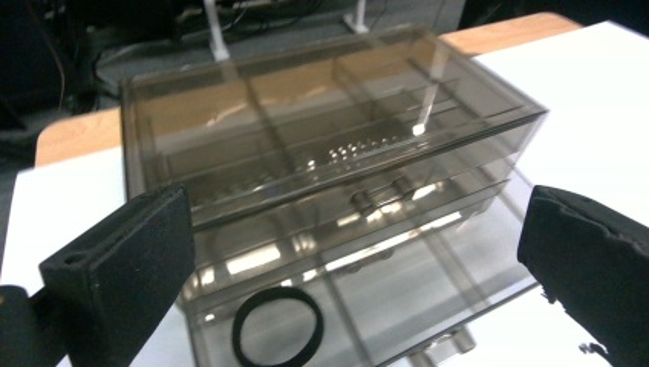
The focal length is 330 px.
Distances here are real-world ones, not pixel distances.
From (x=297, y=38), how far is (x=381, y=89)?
1.535 meters

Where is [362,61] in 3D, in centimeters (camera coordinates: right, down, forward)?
(3.0, -9.2, 25.1)

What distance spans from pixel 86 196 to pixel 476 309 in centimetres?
31.5

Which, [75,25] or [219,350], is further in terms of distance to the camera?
[75,25]

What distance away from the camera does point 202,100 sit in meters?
0.217

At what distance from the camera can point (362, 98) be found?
9.45 inches

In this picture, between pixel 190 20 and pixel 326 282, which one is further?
pixel 190 20

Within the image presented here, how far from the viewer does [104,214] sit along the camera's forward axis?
0.263 meters

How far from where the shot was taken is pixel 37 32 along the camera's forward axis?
107.6 centimetres

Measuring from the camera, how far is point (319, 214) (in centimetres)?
16.9

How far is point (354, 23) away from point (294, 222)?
5.815ft

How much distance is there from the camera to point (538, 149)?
1.067 ft

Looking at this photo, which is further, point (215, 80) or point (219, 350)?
point (215, 80)

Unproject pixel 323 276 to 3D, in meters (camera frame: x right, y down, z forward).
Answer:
(0.001, 0.066, 0.234)

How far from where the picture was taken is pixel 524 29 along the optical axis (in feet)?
1.752

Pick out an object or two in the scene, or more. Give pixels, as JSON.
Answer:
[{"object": "black ring", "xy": [277, 328]}]

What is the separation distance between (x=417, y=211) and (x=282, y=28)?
5.622 ft

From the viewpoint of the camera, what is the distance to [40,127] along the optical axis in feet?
3.880
